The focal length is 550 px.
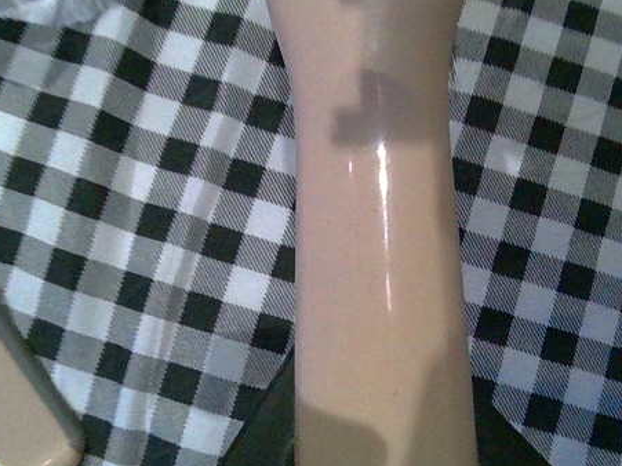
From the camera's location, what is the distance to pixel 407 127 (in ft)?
0.254

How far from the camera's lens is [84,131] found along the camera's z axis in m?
0.147

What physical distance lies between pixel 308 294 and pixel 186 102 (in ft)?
0.299

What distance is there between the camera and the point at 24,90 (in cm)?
14.6

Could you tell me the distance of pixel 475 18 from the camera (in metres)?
0.157

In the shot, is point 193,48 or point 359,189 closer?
point 359,189

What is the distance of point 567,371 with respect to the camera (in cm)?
15.2

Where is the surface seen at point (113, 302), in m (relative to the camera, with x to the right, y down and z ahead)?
(-0.052, 0.018, 0.146)

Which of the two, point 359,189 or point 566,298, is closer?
point 359,189

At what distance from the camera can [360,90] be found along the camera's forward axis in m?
0.078

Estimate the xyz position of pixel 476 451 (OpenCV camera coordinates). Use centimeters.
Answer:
(2.1, 2.8, 7.0)

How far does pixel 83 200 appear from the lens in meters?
0.146

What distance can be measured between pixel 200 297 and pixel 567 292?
10.2 cm

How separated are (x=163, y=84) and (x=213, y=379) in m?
0.080

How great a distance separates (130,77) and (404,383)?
0.117m

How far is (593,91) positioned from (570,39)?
0.017 metres

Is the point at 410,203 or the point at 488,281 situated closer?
the point at 410,203

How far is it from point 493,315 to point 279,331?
5.9 cm

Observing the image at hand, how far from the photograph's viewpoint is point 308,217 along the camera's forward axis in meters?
0.079

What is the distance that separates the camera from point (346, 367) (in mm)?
70

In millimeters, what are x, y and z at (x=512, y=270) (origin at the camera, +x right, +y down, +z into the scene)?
(56, 11, 153)
